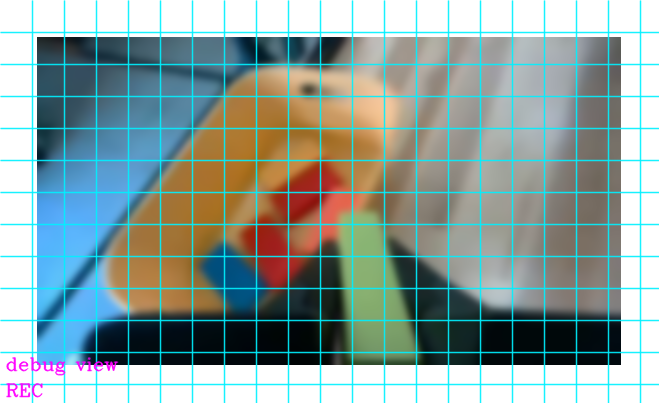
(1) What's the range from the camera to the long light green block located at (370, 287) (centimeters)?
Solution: 7.4
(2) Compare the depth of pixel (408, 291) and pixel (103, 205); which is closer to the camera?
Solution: pixel (408, 291)
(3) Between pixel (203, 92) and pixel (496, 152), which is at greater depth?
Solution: pixel (203, 92)
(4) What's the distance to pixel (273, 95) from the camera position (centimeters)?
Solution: 26.0
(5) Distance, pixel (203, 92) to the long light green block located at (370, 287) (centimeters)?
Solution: 212.3
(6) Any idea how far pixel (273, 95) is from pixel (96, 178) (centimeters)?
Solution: 203.2
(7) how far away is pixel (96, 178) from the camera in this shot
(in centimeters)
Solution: 176.7
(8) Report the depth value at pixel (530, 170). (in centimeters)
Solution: 22.4
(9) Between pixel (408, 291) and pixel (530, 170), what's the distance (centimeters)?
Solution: 21.0
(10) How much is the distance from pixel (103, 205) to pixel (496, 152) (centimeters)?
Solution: 199.0
